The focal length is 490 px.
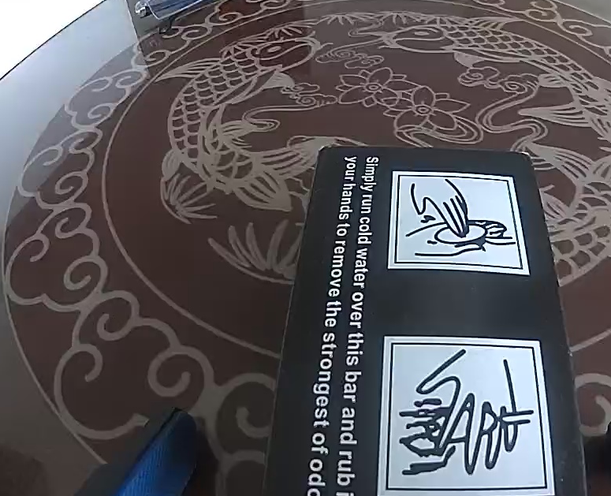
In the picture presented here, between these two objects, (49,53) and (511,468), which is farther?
(49,53)

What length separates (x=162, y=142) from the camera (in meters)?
0.205

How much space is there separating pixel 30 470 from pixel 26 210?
0.118 m

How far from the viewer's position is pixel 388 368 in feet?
0.310

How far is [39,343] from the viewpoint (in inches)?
5.85

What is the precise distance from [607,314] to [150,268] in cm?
14.6

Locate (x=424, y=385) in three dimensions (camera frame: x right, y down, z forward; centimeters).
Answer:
(2.3, 2.7, 9.1)

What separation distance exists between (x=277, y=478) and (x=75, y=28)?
384mm

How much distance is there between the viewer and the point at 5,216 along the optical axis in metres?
0.196

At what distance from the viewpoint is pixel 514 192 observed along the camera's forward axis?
4.71 inches

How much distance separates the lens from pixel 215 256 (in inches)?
6.24

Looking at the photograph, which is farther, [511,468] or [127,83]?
[127,83]

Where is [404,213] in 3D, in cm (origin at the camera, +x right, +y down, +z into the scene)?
(2.4, -0.9, 11.9)

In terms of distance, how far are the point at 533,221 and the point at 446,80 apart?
0.384 feet

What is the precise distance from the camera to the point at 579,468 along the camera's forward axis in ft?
0.243

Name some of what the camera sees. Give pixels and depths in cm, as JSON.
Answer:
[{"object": "black box", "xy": [425, 362], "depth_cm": 9.4}]

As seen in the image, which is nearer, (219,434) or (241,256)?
(219,434)

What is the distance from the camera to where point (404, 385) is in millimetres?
92
